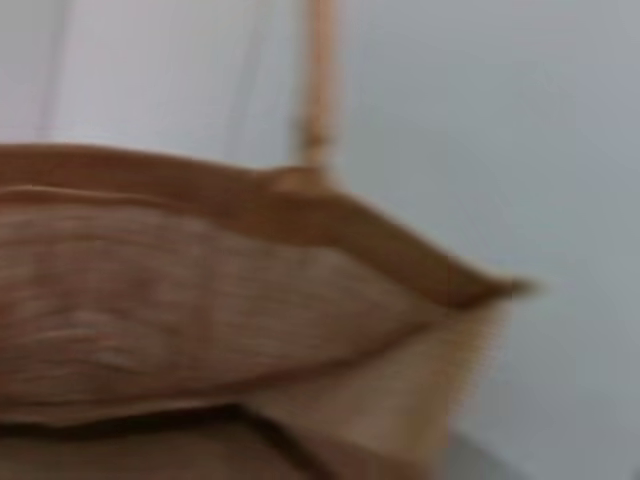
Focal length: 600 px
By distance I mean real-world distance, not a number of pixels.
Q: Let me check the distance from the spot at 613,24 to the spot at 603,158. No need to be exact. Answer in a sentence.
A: The vector from the spot at 613,24 to the spot at 603,158 has a length of 65 mm.
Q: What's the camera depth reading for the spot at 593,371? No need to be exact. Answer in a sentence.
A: The camera sees the spot at 593,371 at a depth of 312 mm.
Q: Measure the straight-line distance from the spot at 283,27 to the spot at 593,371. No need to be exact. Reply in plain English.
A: Straight-line distance, the spot at 283,27 to the spot at 593,371: 325 mm.
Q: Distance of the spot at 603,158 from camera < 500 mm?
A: yes
